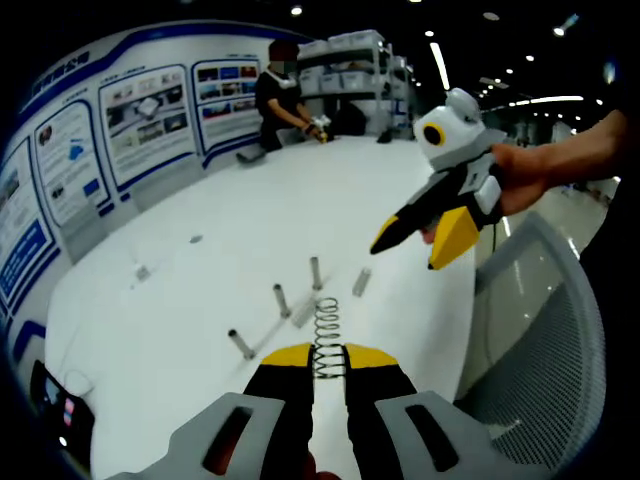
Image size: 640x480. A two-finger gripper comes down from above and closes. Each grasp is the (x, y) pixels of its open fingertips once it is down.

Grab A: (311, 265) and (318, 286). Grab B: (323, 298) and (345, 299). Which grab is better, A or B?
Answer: A

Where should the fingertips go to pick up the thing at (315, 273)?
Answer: [[304, 281], [326, 268]]

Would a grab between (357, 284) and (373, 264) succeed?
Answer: No

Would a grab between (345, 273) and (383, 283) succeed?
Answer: Yes

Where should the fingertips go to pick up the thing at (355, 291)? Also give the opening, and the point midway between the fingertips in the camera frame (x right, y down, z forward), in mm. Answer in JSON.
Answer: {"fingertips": [[346, 278], [378, 288]], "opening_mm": 55, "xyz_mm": [59, 59, 321]}

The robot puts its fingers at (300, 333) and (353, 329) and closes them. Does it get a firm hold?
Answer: Yes

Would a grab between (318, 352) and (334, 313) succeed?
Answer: No

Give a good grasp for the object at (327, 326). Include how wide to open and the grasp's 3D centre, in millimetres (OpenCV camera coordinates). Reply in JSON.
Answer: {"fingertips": [[307, 324], [346, 323]], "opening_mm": 52, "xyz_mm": [4, 104, 265]}

